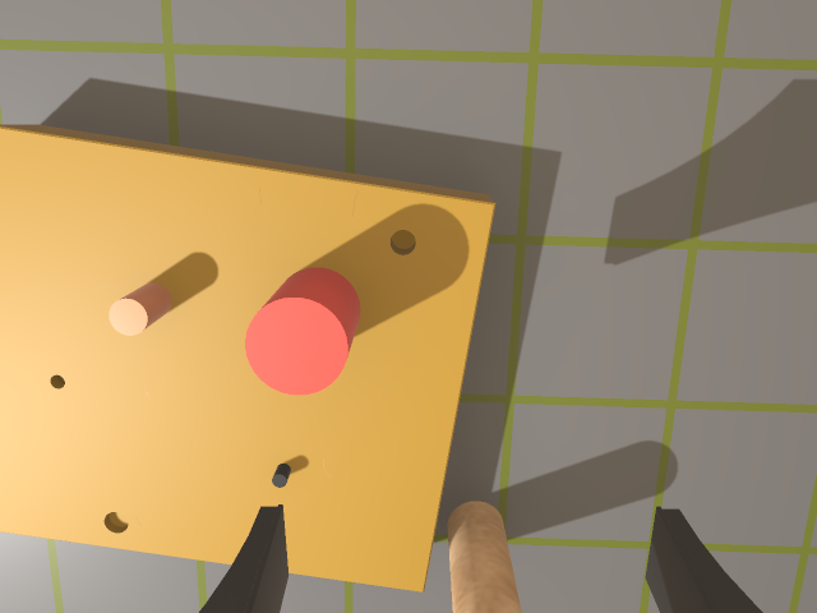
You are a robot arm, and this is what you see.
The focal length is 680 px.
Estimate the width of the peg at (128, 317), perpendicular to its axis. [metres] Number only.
0.010
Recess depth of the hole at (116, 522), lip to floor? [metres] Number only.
0.003
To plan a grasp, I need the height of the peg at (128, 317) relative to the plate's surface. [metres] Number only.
0.018
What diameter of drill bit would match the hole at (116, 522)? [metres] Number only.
0.008
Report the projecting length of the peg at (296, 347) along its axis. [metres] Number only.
0.035
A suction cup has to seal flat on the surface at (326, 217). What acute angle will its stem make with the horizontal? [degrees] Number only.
90
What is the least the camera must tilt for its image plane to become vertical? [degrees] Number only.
75
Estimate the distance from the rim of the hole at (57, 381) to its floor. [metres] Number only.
0.006
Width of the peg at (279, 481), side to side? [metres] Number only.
0.004
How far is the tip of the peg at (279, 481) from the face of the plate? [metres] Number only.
0.007
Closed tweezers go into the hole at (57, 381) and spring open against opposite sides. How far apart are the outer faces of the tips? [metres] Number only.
0.004
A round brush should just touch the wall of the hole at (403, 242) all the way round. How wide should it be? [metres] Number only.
0.007
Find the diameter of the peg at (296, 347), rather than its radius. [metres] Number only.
0.025
